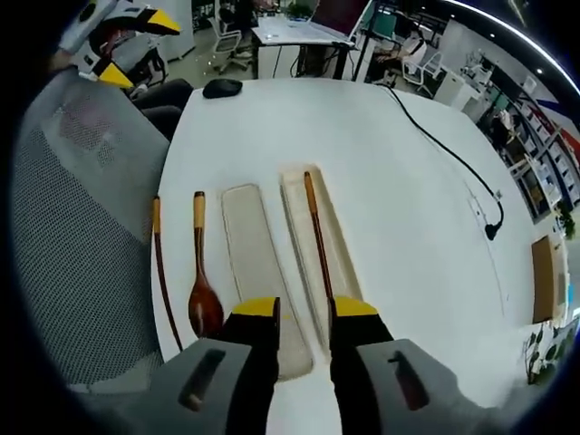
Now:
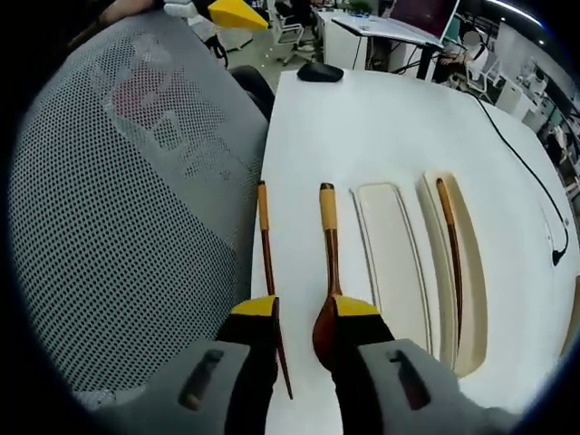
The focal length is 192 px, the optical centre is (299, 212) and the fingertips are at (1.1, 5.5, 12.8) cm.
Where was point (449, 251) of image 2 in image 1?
[311, 237]
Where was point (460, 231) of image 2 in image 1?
[326, 217]
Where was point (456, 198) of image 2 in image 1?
[320, 188]
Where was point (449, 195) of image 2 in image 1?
[315, 186]
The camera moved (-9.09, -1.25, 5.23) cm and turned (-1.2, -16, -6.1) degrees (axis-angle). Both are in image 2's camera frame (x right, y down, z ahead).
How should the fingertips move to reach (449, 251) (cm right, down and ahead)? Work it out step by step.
Same point in image 1: (311, 237)
Lens distortion: too large to triangulate
Depth by eye ≈ 15.5 cm
Right of the camera ≈ 15.9 cm
Down from the camera ≈ 4.1 cm
Offset = (right, down, depth) - fingertips = (15.9, 4.1, 15.5) - (1.1, 5.5, 12.8) = (14.8, -1.4, 2.7) cm
Would closing now pinch that exact spot? no
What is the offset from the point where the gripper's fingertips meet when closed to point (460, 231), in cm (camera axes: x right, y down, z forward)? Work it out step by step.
Same point in image 1: (326, 217)
Lens distortion: too large to triangulate
Depth by eye ≈ 16.3 cm
Right of the camera ≈ 18.7 cm
Down from the camera ≈ 2.2 cm
Offset = (right, down, depth) - fingertips = (18.7, 2.2, 16.3) - (1.1, 5.5, 12.8) = (17.6, -3.3, 3.5) cm
Would closing now pinch that exact spot? no
